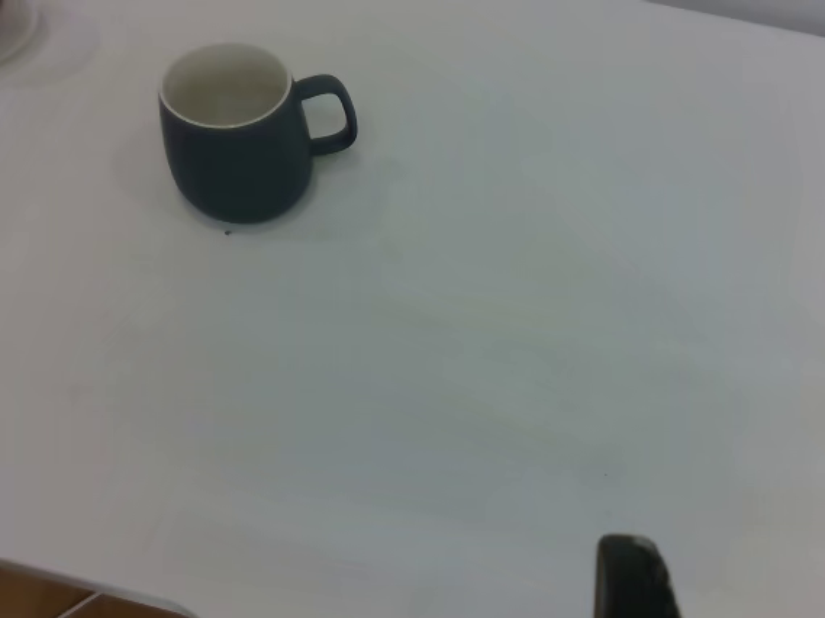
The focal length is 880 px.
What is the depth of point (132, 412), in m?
0.519
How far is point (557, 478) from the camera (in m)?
0.508
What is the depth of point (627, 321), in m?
0.566
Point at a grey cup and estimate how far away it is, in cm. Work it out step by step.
Pixel: (235, 147)
Edges: (181, 190), (291, 72)
Span in pixels = √((291 − 181)² + (190 − 72)²) = 161 px
Physical span ≈ 10.7 cm
Depth = focal length × physical span ÷ span in pixels = 880 × 10.7 ÷ 161 = 58.5 cm
